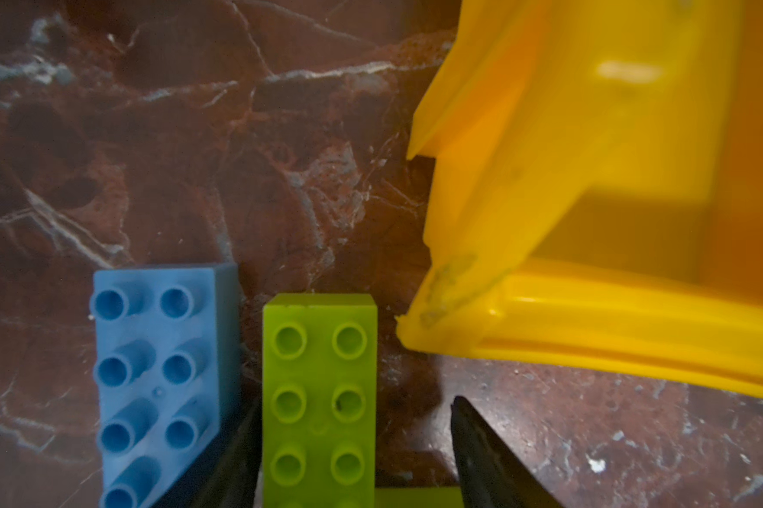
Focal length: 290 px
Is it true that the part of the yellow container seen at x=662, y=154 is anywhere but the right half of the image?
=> no
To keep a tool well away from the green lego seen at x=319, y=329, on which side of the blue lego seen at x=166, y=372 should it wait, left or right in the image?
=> left
